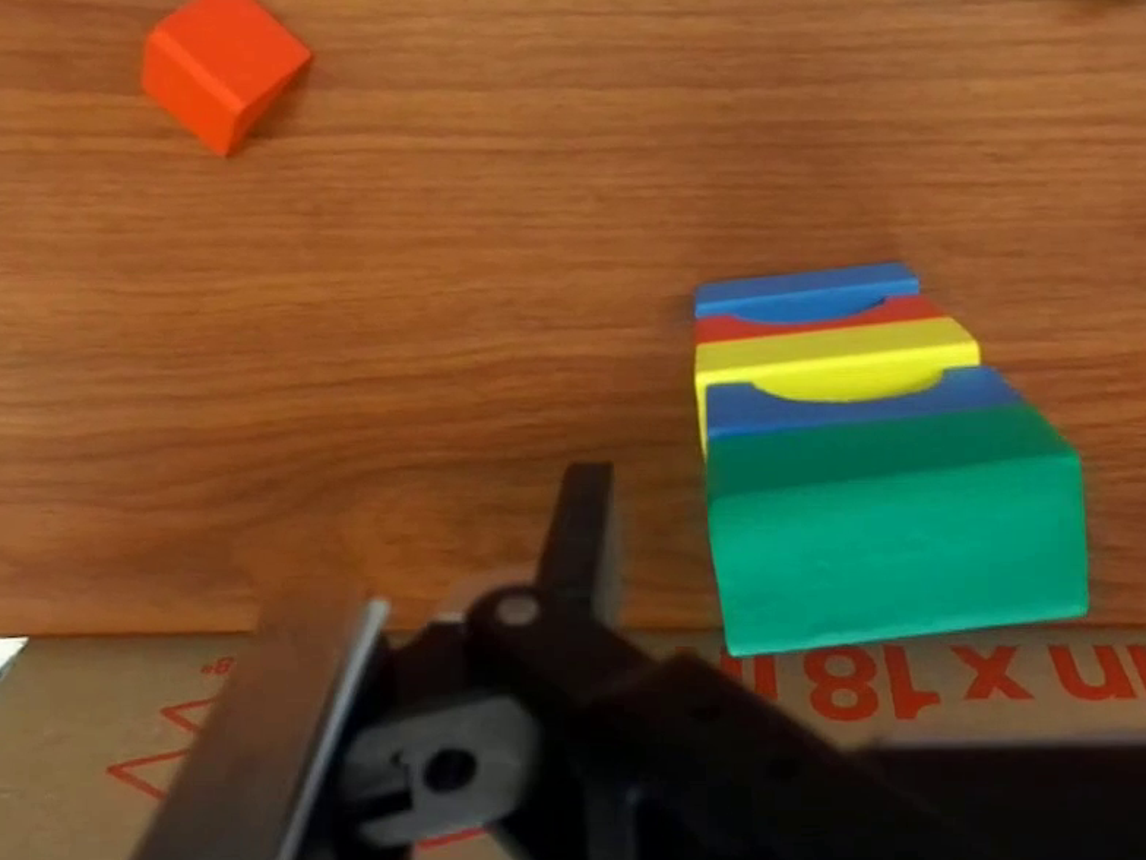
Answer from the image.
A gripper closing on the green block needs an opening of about 3.8cm.
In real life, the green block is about 6.0cm long.
